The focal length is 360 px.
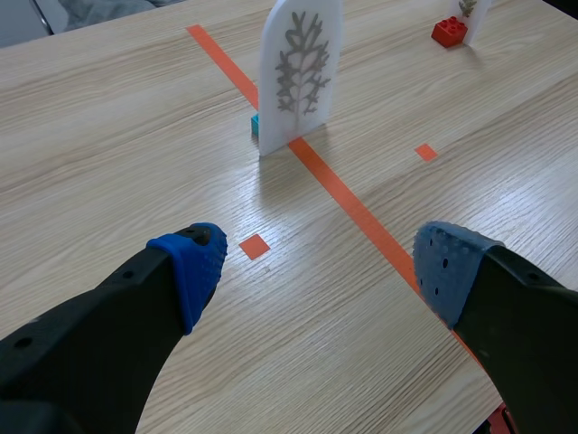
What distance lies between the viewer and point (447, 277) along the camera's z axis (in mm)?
106

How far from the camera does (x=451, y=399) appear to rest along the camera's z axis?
0.26 m

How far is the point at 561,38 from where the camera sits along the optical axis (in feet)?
1.62

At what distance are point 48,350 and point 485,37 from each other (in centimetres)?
59.1

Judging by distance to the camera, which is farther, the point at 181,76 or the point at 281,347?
the point at 181,76

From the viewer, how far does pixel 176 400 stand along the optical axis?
0.825ft

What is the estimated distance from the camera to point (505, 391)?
0.09 meters

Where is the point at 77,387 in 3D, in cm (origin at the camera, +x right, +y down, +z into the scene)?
(-4.1, 3.2, 6.8)

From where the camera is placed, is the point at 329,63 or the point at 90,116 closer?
the point at 329,63

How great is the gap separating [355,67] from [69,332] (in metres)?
0.45

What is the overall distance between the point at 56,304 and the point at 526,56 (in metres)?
0.60

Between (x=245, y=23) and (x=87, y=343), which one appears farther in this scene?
(x=245, y=23)

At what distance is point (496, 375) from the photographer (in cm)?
9.2

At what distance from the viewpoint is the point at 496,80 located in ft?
1.45

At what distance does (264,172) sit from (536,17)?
1.590 ft

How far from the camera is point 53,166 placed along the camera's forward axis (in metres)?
0.34

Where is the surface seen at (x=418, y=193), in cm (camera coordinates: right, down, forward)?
(12.5, -2.9, 35.1)
